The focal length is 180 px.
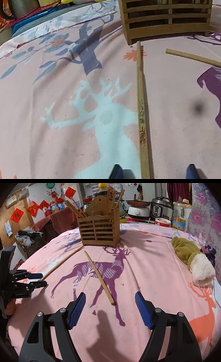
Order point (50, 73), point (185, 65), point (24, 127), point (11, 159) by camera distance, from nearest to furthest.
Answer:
1. point (11, 159)
2. point (24, 127)
3. point (185, 65)
4. point (50, 73)

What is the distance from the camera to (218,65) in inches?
7.32

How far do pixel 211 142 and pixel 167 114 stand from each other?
0.046m

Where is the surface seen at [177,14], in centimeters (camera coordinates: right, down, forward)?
(9.3, -12.0, 23.9)

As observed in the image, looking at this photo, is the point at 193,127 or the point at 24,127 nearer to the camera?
the point at 193,127

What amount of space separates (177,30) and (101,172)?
235mm

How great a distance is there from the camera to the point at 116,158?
0.127m

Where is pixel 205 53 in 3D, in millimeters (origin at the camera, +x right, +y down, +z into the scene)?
(125, -56, 213)

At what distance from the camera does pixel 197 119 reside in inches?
5.37

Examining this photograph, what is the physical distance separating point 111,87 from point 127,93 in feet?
0.069

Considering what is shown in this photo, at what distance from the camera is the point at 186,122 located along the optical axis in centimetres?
13.7

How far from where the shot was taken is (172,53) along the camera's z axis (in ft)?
0.720

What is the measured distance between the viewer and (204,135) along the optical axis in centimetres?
12.4

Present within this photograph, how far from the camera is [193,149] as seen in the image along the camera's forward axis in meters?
0.118

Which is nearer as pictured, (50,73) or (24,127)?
(24,127)

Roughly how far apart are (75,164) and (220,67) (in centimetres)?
19.3

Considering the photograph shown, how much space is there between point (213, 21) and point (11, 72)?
0.397m

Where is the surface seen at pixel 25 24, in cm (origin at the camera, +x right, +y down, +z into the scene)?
(-39.2, -30.3, 68.7)

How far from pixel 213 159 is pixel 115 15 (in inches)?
14.17

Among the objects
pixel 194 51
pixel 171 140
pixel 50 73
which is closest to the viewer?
pixel 171 140

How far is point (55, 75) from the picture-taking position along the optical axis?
23.4cm

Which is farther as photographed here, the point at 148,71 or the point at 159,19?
the point at 159,19

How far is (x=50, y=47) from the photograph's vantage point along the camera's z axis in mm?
320
